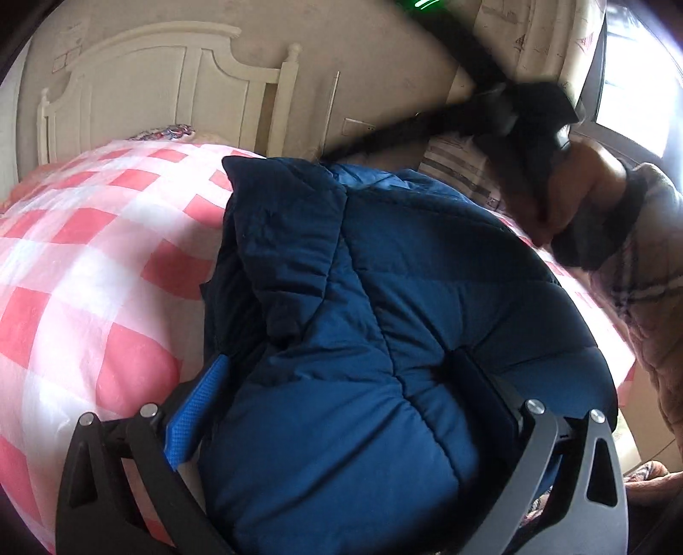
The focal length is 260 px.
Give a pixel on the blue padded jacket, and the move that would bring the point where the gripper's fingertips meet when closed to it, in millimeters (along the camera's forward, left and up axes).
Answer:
(384, 299), offset (-12, -21, 27)

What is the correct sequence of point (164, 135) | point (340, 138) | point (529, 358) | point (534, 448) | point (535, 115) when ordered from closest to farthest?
point (534, 448) → point (535, 115) → point (529, 358) → point (164, 135) → point (340, 138)

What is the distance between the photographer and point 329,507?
0.050m

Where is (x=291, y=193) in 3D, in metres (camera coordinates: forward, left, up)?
(0.142, 0.027, 0.050)

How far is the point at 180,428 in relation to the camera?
0.063 metres

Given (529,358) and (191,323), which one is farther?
(191,323)

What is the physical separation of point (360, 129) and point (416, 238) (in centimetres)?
119.2

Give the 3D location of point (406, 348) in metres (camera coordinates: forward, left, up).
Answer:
(0.109, -0.029, -0.029)

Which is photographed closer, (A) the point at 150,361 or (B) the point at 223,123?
(A) the point at 150,361

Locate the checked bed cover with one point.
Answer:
(86, 256)

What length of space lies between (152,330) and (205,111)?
3.731 feet

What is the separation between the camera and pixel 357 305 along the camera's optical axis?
11.5cm

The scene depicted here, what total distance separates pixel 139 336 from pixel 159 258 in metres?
0.081

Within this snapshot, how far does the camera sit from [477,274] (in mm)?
133

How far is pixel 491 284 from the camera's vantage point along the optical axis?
13.1 centimetres

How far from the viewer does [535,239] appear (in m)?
0.135

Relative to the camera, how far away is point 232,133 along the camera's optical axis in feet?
3.123

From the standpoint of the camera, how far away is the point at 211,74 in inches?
29.66

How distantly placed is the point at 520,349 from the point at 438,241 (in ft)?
0.246
